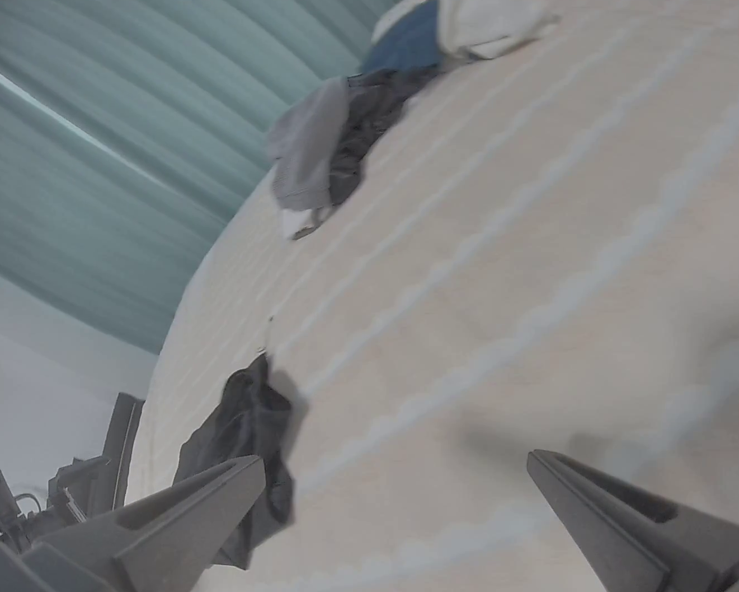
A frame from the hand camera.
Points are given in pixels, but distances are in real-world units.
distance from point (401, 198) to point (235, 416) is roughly 274 millimeters
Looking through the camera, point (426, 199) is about 261 millimeters away.
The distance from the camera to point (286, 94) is 1296 millimeters.
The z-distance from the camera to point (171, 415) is 606 millimeters.
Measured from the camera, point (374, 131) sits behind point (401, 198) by 125 millimeters.
